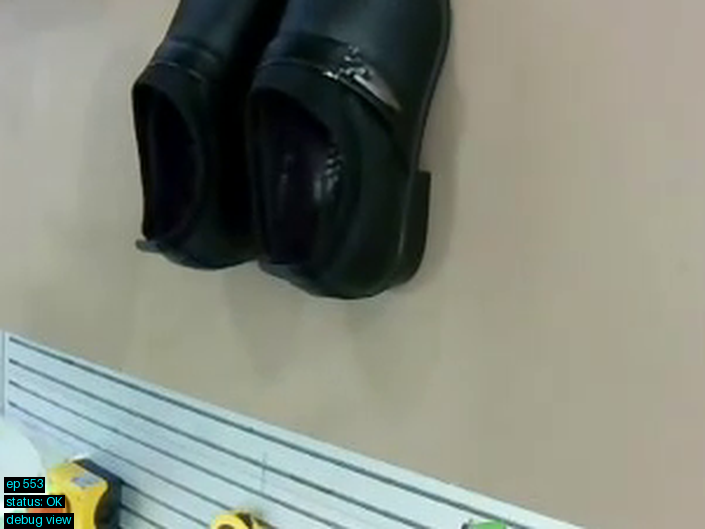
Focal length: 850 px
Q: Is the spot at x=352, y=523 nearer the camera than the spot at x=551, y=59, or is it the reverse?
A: the spot at x=551, y=59
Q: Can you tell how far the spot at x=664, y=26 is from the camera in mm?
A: 414 mm
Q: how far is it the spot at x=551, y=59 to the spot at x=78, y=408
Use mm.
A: 730 mm
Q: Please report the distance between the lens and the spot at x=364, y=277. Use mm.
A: 460 mm
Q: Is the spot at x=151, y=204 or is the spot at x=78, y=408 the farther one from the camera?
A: the spot at x=78, y=408
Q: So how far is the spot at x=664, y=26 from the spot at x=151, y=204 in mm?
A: 330 mm
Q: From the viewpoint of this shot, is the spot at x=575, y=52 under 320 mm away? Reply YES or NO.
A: NO
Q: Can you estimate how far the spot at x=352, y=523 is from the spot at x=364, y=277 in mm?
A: 353 mm
